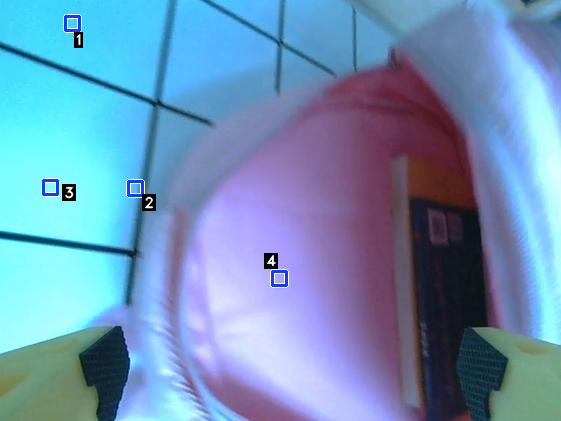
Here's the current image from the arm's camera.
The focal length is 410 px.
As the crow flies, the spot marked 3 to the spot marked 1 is 10.3 centimeters.
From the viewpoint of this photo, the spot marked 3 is 22.1 centimeters away.
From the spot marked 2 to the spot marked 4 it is 10.4 centimeters.
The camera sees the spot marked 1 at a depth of 24.3 centimeters.
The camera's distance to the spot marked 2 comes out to 25.1 centimeters.
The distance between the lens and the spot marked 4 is 24.5 centimeters.
